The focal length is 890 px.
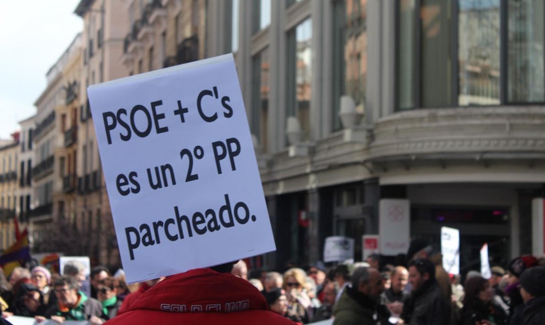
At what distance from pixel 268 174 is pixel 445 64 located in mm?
10910

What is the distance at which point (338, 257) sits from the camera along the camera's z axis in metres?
19.1

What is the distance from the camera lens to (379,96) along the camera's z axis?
20406 millimetres

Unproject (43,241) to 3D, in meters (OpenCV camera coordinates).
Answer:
(-12.50, 4.32, 48.66)

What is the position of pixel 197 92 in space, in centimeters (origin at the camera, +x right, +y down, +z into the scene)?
(-30, -28, 354)

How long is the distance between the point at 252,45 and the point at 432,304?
23956 mm

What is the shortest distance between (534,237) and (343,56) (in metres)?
7.24

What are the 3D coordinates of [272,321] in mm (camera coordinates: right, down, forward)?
(-1, 538, 3008)

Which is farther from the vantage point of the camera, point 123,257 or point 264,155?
point 264,155

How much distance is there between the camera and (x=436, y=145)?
18797mm

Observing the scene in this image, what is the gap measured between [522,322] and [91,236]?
40.7 m

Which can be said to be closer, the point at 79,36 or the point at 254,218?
the point at 254,218

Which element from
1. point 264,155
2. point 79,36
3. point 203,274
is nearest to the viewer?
point 203,274

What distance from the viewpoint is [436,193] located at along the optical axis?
20.9 metres

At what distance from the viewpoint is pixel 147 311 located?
118 inches

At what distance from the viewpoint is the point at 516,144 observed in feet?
59.6

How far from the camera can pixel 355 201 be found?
22.7 m

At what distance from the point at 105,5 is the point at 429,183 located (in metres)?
45.6

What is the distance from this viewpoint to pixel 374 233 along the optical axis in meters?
20.5

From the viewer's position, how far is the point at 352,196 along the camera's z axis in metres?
22.9

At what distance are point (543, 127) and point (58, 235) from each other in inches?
1284

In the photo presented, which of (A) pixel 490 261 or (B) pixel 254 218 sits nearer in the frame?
(B) pixel 254 218

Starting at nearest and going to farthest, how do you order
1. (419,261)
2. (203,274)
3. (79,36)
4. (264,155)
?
(203,274), (419,261), (264,155), (79,36)
